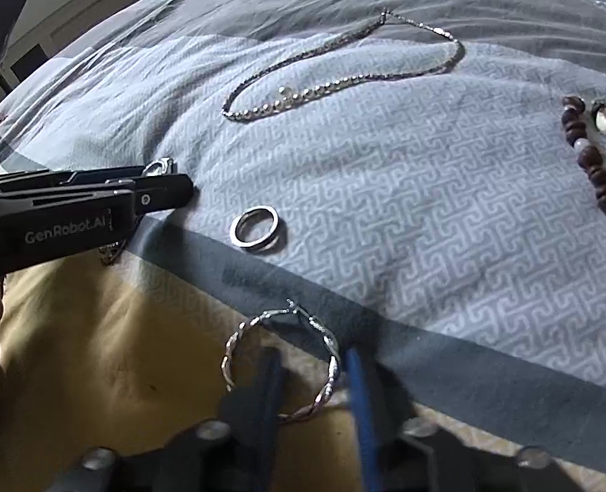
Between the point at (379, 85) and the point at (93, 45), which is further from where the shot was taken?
The point at (93, 45).
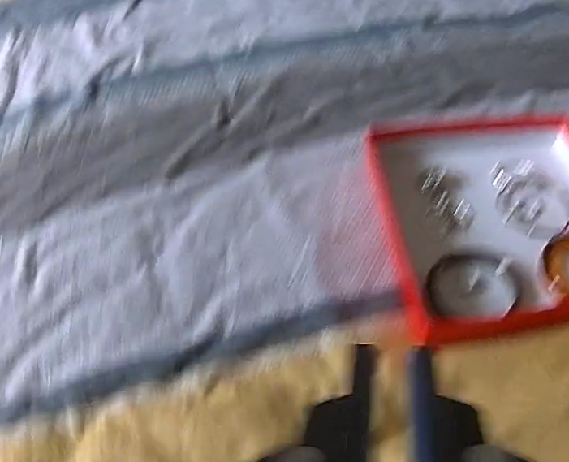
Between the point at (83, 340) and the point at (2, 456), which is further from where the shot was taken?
The point at (83, 340).
